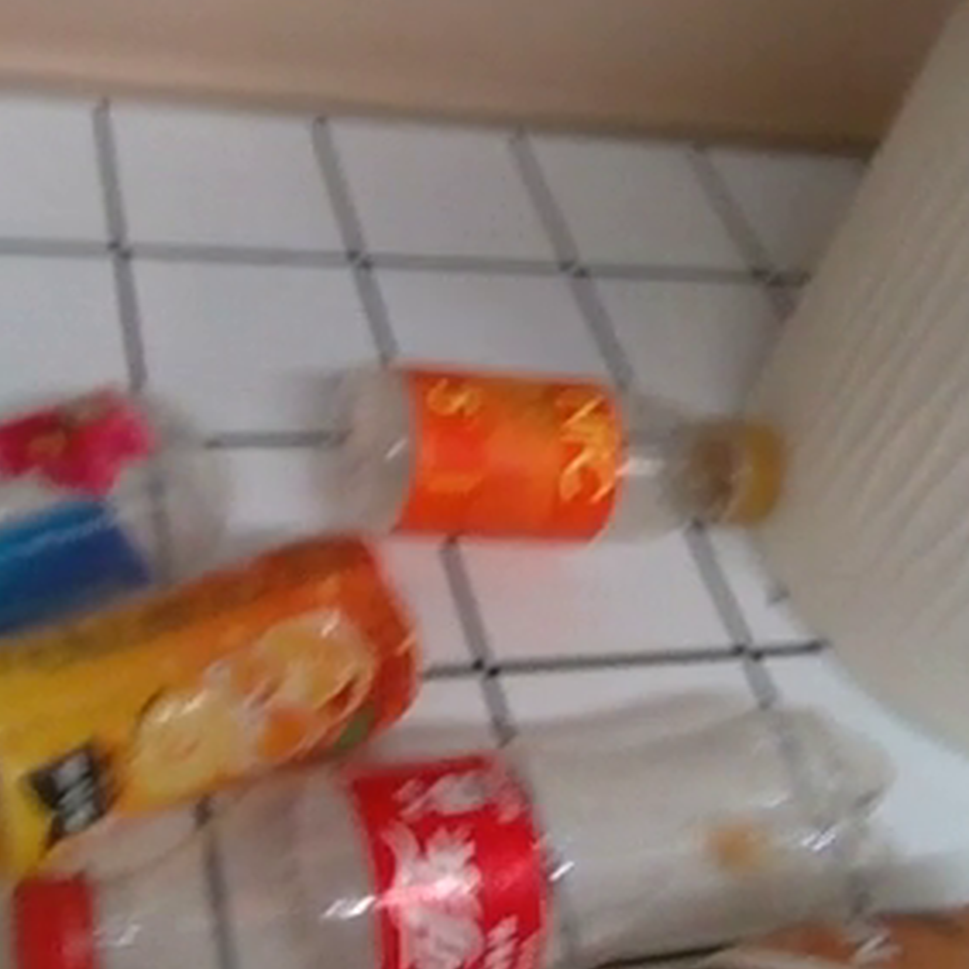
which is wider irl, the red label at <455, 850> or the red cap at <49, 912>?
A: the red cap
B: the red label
B

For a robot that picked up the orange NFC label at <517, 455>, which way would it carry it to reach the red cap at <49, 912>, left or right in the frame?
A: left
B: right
A

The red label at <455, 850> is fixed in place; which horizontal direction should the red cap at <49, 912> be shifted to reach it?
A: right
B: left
A

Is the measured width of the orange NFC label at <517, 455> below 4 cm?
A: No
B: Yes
A

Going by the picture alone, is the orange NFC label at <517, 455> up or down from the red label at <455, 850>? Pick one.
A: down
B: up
B

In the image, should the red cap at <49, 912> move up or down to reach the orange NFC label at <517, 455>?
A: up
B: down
A

